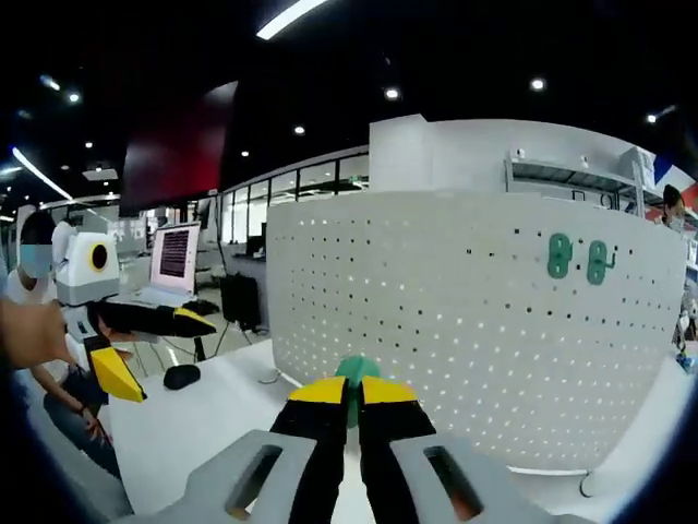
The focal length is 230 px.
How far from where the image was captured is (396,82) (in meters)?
2.120

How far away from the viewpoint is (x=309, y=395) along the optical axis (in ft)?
0.273

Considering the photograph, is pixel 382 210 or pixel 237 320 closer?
pixel 382 210

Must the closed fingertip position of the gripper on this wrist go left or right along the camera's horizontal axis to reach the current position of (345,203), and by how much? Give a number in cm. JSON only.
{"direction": "left", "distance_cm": 2.2}

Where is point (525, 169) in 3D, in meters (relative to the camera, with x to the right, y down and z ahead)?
(1.619, -0.943, 1.561)

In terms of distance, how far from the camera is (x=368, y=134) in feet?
10.390

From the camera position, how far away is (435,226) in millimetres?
243

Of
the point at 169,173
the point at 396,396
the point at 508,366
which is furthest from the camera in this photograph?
the point at 169,173

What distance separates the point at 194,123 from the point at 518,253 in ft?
2.651

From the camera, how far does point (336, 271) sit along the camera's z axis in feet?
1.108

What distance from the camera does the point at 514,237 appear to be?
0.191m

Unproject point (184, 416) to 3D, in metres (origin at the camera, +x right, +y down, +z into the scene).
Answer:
(-0.310, 0.271, 0.276)

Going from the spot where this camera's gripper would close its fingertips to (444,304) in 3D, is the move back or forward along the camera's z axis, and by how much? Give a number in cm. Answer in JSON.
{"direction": "forward", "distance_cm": 11.9}

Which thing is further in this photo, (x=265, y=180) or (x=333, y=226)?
(x=265, y=180)

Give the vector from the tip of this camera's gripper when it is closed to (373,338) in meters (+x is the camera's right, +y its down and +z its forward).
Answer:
(0.018, 0.041, 0.184)

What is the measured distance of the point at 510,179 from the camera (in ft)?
4.875

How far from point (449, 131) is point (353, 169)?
181.2 centimetres

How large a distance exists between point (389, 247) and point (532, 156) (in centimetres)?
274.0

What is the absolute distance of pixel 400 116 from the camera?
8.278ft

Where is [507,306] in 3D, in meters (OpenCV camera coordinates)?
(0.164, 0.038, 0.203)

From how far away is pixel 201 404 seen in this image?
0.323 metres

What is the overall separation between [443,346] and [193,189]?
663mm

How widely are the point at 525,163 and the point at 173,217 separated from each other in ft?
20.433

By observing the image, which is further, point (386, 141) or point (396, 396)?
point (386, 141)

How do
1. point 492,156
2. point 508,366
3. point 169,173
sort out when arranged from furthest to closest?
point 492,156, point 169,173, point 508,366

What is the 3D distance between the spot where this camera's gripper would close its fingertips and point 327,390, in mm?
44

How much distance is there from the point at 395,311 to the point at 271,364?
1.267ft
